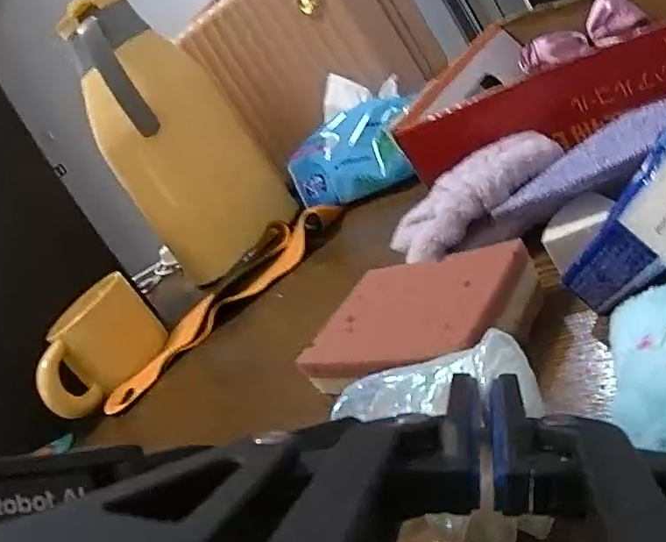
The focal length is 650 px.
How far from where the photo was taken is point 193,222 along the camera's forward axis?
64.1 centimetres

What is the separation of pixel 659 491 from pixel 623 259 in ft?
0.482

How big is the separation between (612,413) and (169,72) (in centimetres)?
56.1

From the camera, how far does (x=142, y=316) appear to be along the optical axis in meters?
0.592

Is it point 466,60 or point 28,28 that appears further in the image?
point 28,28

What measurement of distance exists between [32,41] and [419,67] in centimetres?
407.5

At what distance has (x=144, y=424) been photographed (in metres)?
0.474

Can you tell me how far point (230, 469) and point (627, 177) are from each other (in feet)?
0.787

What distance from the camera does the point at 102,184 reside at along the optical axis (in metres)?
4.334

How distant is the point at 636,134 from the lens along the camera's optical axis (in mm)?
259

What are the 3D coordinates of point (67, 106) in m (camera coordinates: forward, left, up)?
(4.078, 1.851, 1.057)

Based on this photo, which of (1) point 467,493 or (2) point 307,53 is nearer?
(1) point 467,493

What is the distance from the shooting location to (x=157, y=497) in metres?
0.081

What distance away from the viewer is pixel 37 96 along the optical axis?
4.150 m

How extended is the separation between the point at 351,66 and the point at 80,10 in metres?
0.287

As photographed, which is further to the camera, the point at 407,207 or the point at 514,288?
the point at 407,207

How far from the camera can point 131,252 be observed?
4.610 meters

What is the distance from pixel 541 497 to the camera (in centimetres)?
9.3

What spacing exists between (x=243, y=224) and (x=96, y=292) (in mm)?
164

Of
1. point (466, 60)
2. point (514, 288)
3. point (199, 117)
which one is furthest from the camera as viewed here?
point (199, 117)

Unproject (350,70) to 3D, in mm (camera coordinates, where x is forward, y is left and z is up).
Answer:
(651, -14, 205)

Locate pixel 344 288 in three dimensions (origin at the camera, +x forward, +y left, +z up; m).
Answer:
(0.447, -0.008, -0.012)

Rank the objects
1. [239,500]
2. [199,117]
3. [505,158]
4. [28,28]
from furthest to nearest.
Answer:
[28,28], [199,117], [505,158], [239,500]
